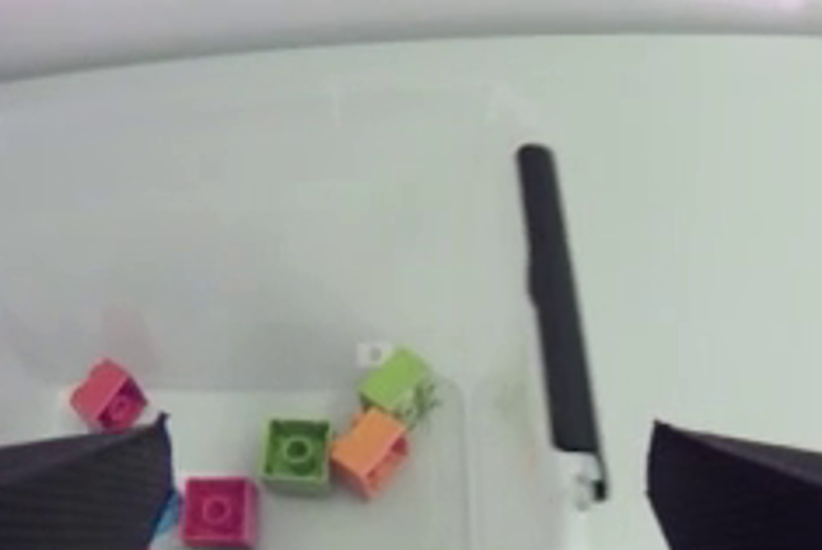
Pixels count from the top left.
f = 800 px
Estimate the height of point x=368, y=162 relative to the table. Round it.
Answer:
6 inches
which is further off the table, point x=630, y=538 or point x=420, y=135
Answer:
point x=420, y=135
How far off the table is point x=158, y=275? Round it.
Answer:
4 inches
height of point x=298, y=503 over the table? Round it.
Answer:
0 inches
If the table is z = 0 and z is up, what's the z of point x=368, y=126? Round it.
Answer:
7 inches
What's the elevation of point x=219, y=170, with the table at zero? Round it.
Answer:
6 inches
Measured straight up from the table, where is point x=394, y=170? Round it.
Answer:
6 inches
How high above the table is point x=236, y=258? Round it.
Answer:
4 inches
